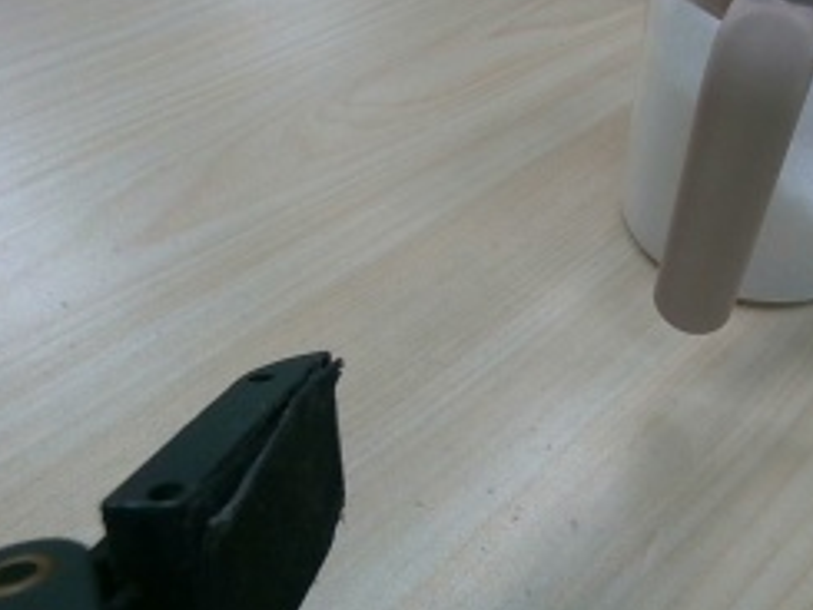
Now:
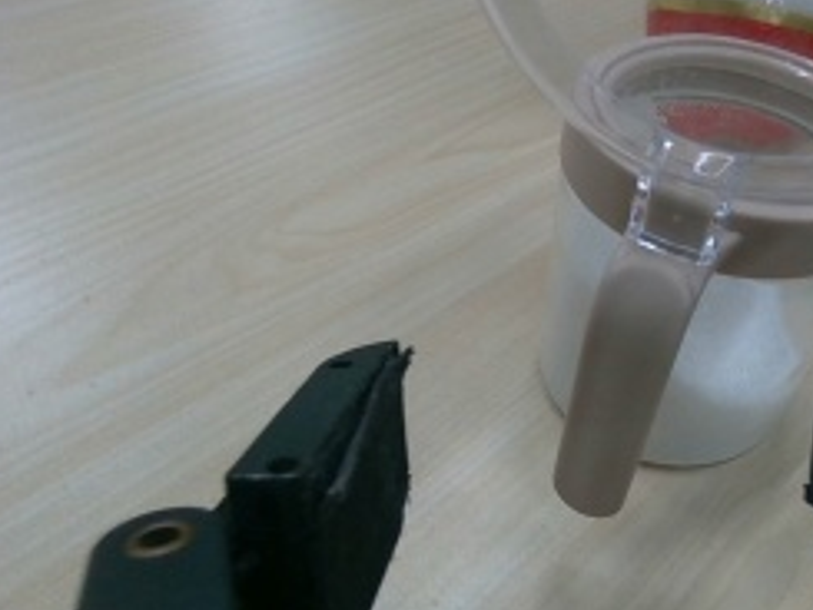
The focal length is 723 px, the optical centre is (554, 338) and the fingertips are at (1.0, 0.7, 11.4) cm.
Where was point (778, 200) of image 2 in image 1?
out of view
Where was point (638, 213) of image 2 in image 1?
out of view
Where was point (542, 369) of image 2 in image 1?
[626, 217]
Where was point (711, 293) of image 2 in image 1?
out of view
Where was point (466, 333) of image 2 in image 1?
[545, 189]
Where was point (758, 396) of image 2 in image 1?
out of view
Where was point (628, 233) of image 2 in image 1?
out of view
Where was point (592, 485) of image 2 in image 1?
[696, 297]
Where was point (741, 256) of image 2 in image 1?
out of view
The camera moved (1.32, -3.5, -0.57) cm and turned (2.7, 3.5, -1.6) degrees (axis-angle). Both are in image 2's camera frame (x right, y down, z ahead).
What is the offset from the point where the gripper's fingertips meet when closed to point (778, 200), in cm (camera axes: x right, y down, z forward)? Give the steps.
Same point in image 1: out of view, so can't triangulate
Depth: about 14.1 cm
Right of the camera = (x - centre x) * depth / focal length = (778 - 554) * 14.1 / 723 = 4.4 cm
Down from the camera = (y - centre y) * depth / focal length = (200 - 338) * 14.1 / 723 = -2.7 cm
Offset = (right, down, depth) - fingertips = (4.4, -2.7, 14.1) - (1.0, 0.7, 11.4) = (3.4, -3.4, 2.7) cm
Between the fingers? no
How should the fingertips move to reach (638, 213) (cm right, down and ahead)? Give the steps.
Same point in image 1: out of view, so can't triangulate
Depth: about 13.2 cm
Right of the camera = (x - centre x) * depth / focal length = (638 - 554) * 13.2 / 723 = 1.5 cm
Down from the camera = (y - centre y) * depth / focal length = (213 - 338) * 13.2 / 723 = -2.3 cm
Offset = (right, down, depth) - fingertips = (1.5, -2.3, 13.2) - (1.0, 0.7, 11.4) = (0.5, -3.0, 1.8) cm
Between the fingers? no
